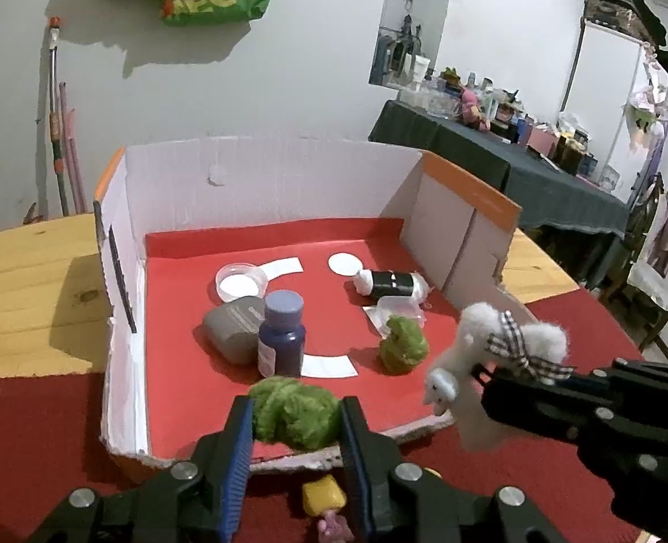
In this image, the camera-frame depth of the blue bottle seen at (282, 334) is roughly 7.3 inches.
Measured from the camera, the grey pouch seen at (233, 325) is 8.4 inches away.
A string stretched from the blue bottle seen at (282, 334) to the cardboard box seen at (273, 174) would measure 6.4 inches.
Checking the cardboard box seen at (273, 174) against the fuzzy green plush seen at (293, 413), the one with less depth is the fuzzy green plush.
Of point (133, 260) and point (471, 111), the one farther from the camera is point (471, 111).
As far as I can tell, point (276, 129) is 48.3 inches from the camera.
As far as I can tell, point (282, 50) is 41.2 inches from the camera.
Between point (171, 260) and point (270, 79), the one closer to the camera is point (171, 260).
